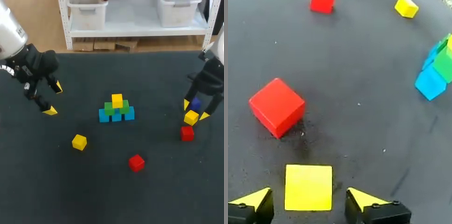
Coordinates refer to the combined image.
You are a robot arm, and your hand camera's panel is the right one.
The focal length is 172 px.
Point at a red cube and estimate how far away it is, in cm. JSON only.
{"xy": [277, 106], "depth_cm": 11.8}
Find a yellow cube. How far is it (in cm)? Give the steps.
Pixel: (309, 187)
Edge pixels: (285, 187), (332, 187)
Size in pixels = 332 - 285 = 47 px
Physical size: about 3.0 cm
Depth = focal length * physical size / size in pixels = 172 * 3.0 / 47 = 11.0 cm
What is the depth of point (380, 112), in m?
0.163
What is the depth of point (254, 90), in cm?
15.2
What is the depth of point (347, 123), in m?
0.154
